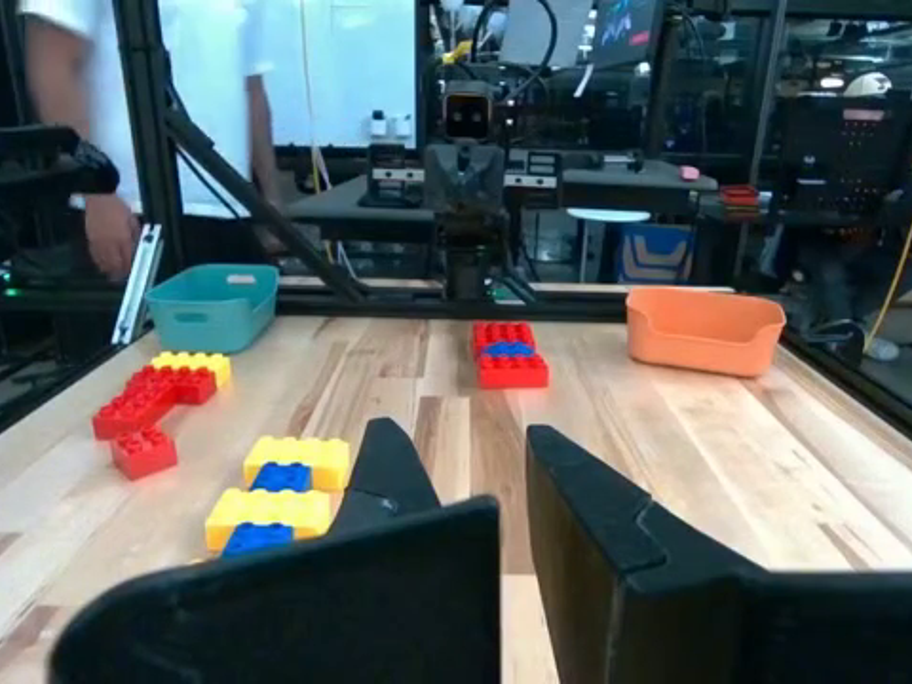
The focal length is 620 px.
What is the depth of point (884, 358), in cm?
300.6
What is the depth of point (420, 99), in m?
3.05
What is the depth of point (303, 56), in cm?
292.3
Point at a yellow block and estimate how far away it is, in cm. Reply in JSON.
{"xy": [299, 510], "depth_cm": 35.8}
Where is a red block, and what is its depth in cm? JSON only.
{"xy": [143, 449], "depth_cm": 41.5}
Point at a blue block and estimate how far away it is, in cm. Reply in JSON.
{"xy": [278, 477], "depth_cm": 38.8}
